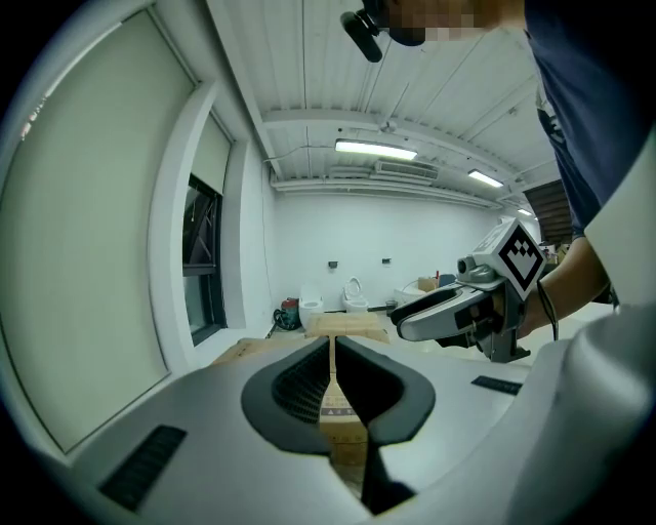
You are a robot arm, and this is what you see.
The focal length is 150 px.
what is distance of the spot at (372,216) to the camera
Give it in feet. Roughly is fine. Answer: 10 feet.
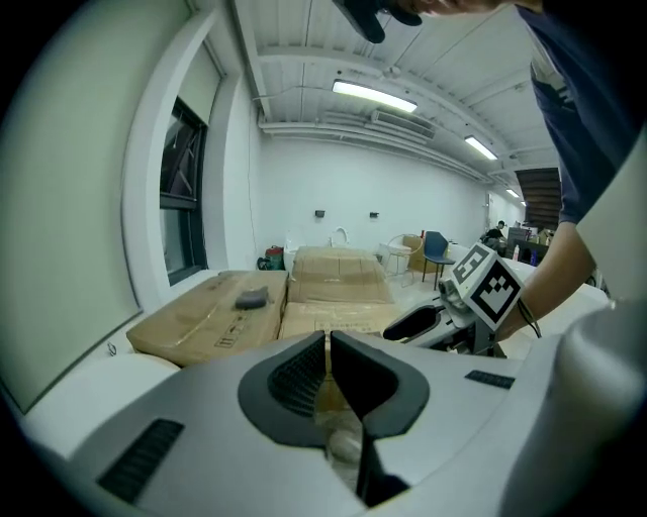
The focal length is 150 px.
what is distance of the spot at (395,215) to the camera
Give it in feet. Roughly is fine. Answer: 10 feet.
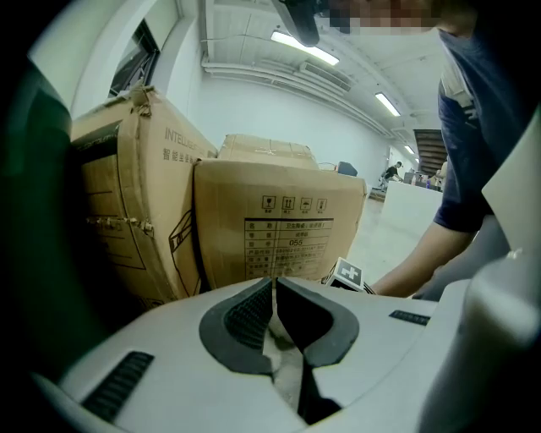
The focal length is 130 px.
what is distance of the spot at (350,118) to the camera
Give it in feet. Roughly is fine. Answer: 10 feet.
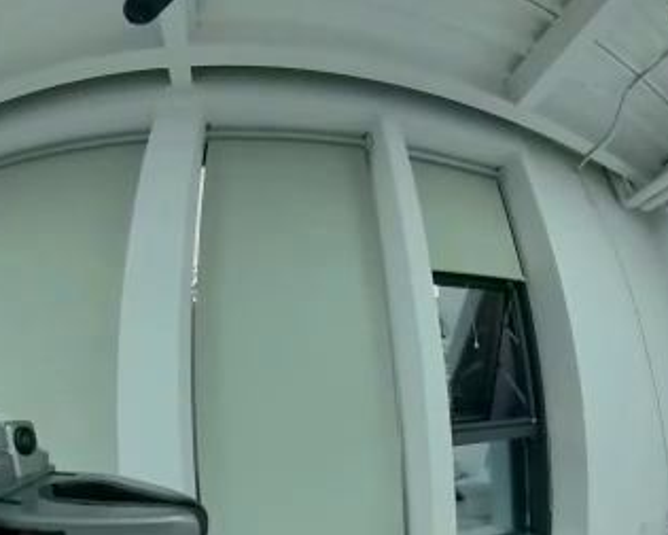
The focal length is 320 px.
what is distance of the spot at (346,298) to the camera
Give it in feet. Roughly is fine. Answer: 4 feet.
